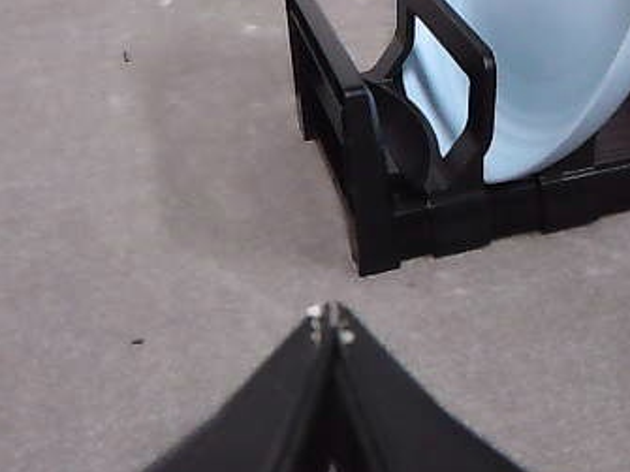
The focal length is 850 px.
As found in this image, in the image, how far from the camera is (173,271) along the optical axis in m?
0.338

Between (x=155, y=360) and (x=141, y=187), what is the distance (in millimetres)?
111

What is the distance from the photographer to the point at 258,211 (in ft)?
1.197

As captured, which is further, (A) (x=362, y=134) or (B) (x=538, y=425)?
(A) (x=362, y=134)

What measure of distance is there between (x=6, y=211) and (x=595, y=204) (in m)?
0.250

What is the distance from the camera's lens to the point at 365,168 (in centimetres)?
30.1

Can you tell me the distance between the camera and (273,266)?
33.5 centimetres

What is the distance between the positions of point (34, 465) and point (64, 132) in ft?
0.684

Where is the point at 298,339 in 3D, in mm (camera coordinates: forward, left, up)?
(118, 2, -14)

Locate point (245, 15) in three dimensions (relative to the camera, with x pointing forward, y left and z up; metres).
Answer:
(0.537, 0.045, 0.141)

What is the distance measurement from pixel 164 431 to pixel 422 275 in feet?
0.359

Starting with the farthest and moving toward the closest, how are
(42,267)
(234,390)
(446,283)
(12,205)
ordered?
(12,205), (42,267), (446,283), (234,390)

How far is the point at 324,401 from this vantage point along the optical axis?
0.360 feet

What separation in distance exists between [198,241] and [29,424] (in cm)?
9.9

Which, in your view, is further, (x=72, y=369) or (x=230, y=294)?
(x=230, y=294)

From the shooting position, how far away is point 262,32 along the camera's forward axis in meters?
0.513

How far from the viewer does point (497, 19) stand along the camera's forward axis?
0.368m

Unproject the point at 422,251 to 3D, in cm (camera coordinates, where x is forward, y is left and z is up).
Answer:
(32.9, -4.1, -0.6)

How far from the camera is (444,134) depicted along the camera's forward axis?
0.371 m

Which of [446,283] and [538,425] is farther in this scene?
[446,283]

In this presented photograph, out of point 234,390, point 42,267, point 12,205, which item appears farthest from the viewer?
point 12,205

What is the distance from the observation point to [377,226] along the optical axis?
31.6 cm

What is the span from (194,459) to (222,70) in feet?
1.338
